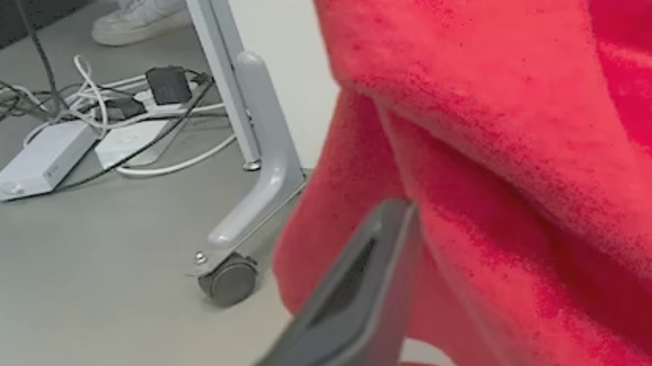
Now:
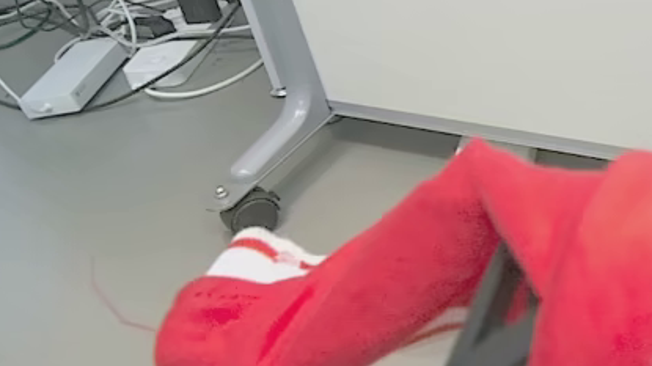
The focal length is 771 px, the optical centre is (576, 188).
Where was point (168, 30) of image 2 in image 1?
[139, 111]
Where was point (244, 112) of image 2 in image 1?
[217, 185]
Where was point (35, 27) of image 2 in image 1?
[3, 114]
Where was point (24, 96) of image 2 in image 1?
out of view
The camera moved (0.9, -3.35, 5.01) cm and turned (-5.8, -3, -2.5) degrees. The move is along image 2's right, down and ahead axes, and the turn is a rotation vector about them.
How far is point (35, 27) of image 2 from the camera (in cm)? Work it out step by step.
Same point in image 1: (3, 114)
Lens distortion: too large to triangulate
Estimated depth ≈ 138.0 cm
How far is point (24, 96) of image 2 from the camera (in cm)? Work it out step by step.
Same point in image 1: out of view, so can't triangulate
Estimated depth ≈ 117.4 cm
